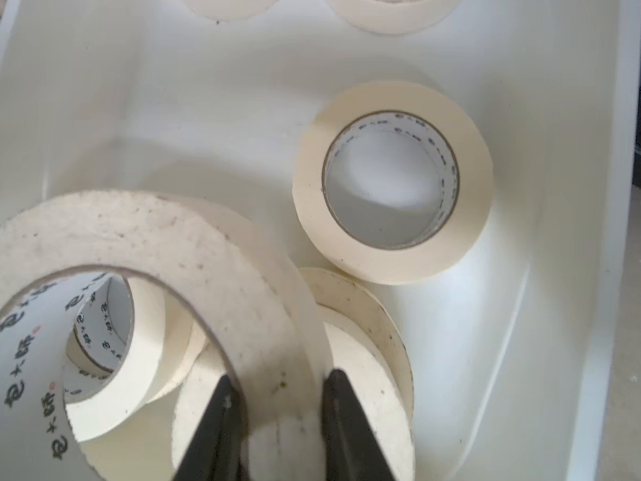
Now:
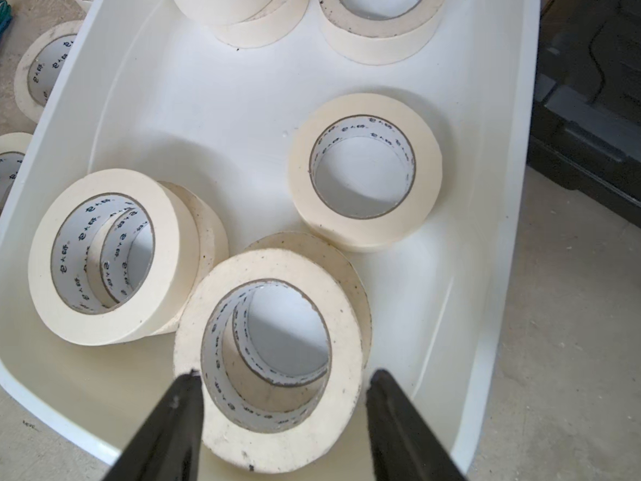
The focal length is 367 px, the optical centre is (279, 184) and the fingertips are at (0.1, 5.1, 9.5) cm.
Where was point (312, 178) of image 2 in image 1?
[326, 197]
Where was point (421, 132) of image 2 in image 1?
[465, 131]
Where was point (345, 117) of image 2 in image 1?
[364, 115]
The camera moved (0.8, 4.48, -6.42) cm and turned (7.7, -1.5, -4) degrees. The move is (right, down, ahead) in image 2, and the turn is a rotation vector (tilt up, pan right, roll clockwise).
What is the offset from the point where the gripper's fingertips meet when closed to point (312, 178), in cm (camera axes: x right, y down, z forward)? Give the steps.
Same point in image 1: (326, 197)
Lens distortion: small
With the camera's turn undone = (326, 197) rotated by (-7.7, 1.5, 4) degrees = (334, 251)
Parallax in y = 251 - 178 = 73 px
Pixels from centre = 251 - 184 = 67 px
Depth = (focal length * move down - pixels from centre * move ahead) / parallax = (367 * 4.48 - 67 * (-6.42)) / 73 = (1644.16 - (-430.14)) / 73 = 2074.3 / 73 = 28.4 cm
Right of the camera = (x - centre x) * depth / focal length = (312 - 279) * 28.4 / 367 = 2.6 cm
Down from the camera = (y - centre y) * depth / focal length = (178 - 184) * 28.4 / 367 = -0.5 cm
From the fingertips = (right, down, depth) - fingertips = (2.6, -0.5, 28.4) - (0.1, 5.1, 9.5) = (2.5, -5.6, 18.9) cm
Would closing now pinch that exact spot? no
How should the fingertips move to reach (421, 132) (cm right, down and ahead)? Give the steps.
Same point in image 1: (465, 131)
Lens distortion: small
With the camera's turn undone = (465, 131) rotated by (-7.7, 1.5, 4) degrees = (477, 194)
Parallax in y = 194 - 132 = 62 px
Pixels from centre = 194 - 184 = 10 px
Depth = (focal length * move down - pixels from centre * move ahead) / parallax = (367 * 4.48 - 10 * (-6.42)) / 62 = (1644.16 - (-64.2)) / 62 = 1708.36 / 62 = 27.6 cm
Right of the camera ≈ 10.7 cm
Down from the camera ≈ -3.6 cm
From the fingertips = (right, down, depth) - fingertips = (10.7, -3.6, 27.6) - (0.1, 5.1, 9.5) = (10.6, -8.7, 18.1) cm
Would closing now pinch that exact spot? no
